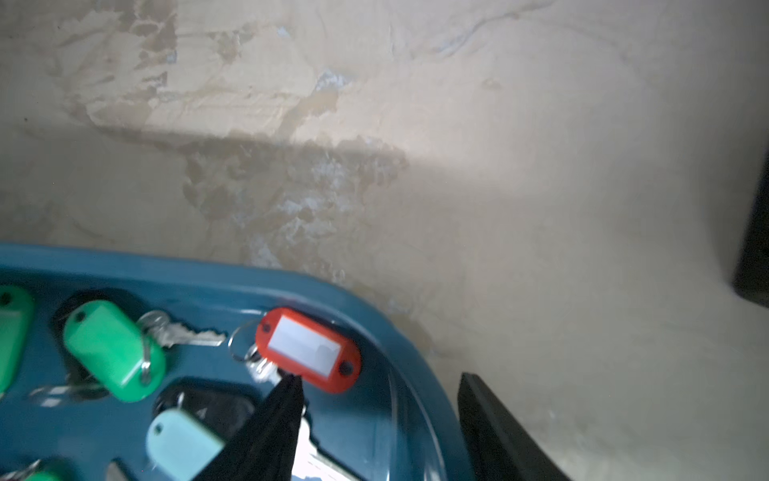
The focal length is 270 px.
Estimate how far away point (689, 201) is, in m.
0.118
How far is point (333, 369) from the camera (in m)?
0.117
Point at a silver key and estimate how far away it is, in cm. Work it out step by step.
Location: (169, 333)
Edges: (138, 319), (209, 346)
Size in pixels = √((209 − 138)² + (346 − 319)²) = 76 px
True size ≈ 3.8 cm
Depth = focal length × true size / size in pixels = 270 × 3.8 / 76 = 13.5 cm
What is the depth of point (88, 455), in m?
0.130
